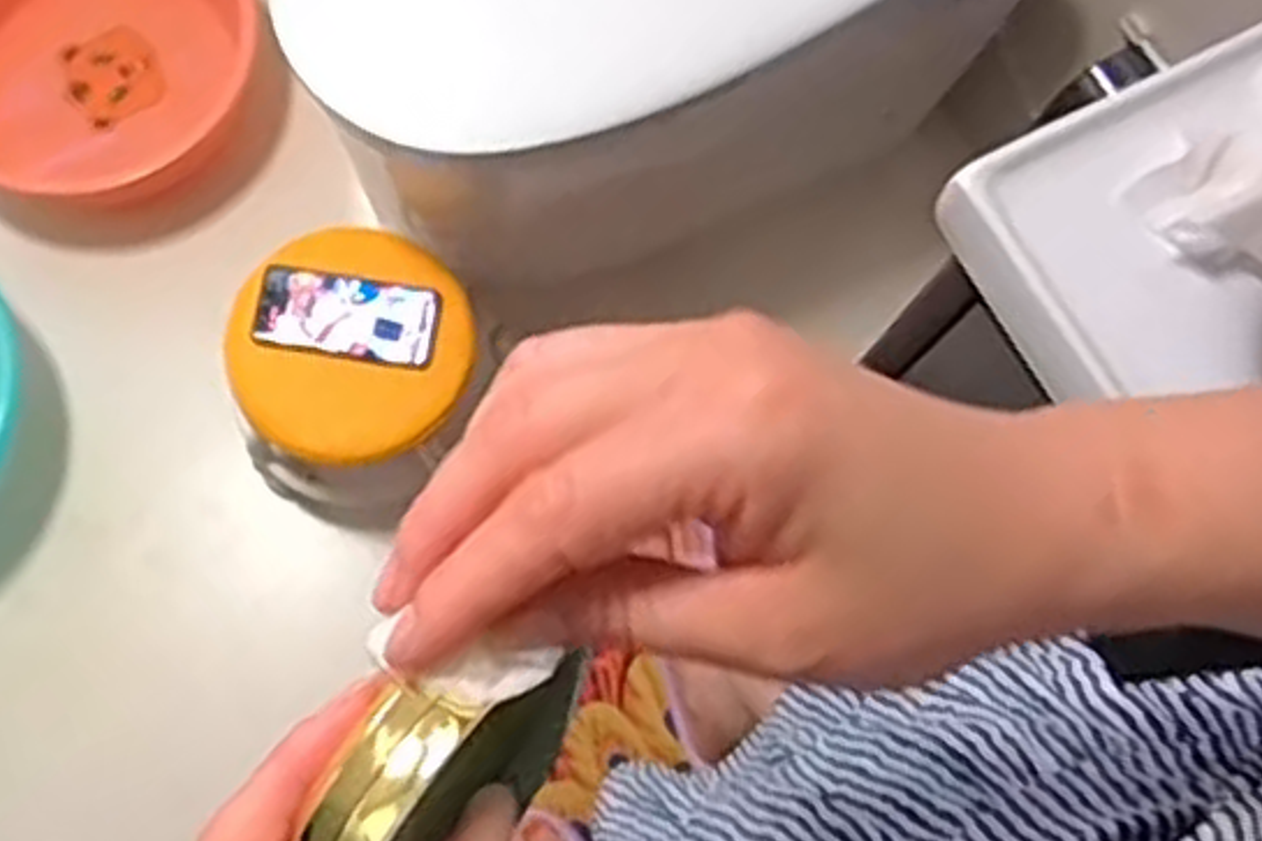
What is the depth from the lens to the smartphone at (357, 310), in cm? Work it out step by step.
Edge pixels: (257, 302), (436, 331)
Physical span parallel to the image plane: about 17.1 cm
Span in the image = sqrt((436 - 257)^2 + (331 - 302)^2) = 181 px
Focal length: about 1340 px
Depth = focal length * physical span / span in the image = 1340 * 17.1 / 181 = 126.6 cm
